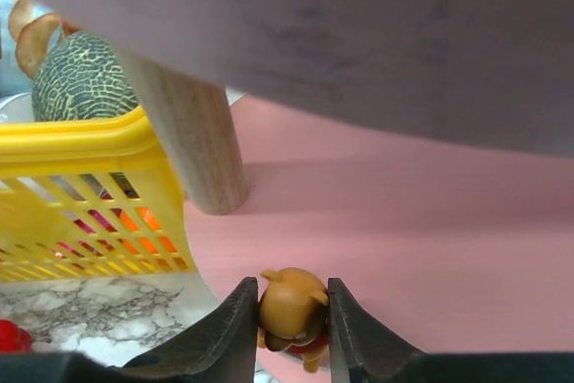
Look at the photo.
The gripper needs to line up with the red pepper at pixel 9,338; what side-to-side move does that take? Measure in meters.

Left by 0.238 meters.

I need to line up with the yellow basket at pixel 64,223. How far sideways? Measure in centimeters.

Left by 15.2 centimeters.

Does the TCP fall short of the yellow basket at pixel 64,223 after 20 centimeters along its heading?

Nope.

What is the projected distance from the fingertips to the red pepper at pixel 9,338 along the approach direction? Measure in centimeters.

5.9 centimeters.

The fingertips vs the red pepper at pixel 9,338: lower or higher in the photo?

Higher.

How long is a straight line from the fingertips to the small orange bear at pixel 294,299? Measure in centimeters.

1.8 centimeters.

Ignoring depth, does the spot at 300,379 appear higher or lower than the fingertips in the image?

Lower.

